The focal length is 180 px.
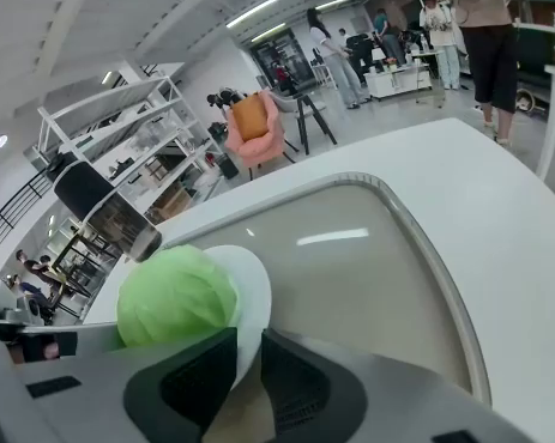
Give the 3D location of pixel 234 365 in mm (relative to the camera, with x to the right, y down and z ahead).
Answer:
(-23, 85, 86)

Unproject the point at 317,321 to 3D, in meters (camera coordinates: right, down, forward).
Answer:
(0.028, 0.066, 0.111)

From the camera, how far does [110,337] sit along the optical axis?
0.098 metres

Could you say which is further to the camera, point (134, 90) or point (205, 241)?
point (134, 90)

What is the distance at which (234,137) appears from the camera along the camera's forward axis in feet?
6.474

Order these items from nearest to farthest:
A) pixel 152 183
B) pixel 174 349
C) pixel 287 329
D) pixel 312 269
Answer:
pixel 174 349, pixel 287 329, pixel 312 269, pixel 152 183

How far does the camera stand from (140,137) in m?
1.712

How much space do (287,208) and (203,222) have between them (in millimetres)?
158

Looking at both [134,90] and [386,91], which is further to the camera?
[386,91]

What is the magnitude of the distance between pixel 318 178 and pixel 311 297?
0.459 feet

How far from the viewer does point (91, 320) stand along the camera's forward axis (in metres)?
0.251

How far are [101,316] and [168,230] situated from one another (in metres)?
0.245

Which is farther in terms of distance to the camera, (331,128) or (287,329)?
(331,128)

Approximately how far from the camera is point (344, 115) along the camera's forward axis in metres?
2.586

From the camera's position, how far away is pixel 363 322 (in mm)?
98

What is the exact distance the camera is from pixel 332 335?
3.94 inches

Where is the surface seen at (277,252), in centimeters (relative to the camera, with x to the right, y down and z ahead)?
(0.0, 2.9, 17.2)

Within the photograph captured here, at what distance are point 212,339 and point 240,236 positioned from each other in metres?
0.145

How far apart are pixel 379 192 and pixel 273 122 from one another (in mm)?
1847

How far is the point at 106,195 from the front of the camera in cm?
23.1

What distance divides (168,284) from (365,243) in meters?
0.145

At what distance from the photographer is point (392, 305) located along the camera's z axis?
0.321 feet

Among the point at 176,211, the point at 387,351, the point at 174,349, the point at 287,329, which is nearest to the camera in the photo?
the point at 174,349
